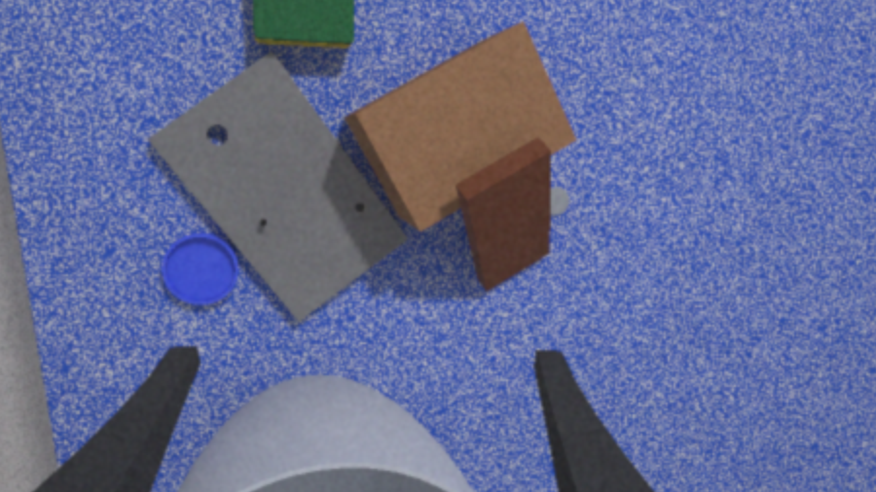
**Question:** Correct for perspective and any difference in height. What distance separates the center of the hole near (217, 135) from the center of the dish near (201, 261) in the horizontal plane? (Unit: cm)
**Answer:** 10.2 centimeters

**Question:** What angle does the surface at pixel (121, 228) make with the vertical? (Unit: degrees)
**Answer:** 90 degrees

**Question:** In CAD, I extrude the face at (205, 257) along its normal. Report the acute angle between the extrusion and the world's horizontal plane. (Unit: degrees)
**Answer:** 90 degrees

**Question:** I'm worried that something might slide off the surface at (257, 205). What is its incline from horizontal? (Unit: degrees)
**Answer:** 0 degrees

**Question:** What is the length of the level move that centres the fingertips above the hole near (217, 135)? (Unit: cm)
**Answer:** 7.6 centimeters

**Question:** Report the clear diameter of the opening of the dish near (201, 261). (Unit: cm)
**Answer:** 5.0 centimeters

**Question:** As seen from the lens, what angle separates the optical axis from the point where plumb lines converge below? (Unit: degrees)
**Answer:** 18 degrees

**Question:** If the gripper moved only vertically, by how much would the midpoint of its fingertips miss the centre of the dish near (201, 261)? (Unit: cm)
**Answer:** 9.7 centimeters

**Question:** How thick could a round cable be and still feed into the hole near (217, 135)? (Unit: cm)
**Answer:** 1.5 centimeters

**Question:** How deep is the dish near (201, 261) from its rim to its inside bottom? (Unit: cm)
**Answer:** 0.8 centimeters

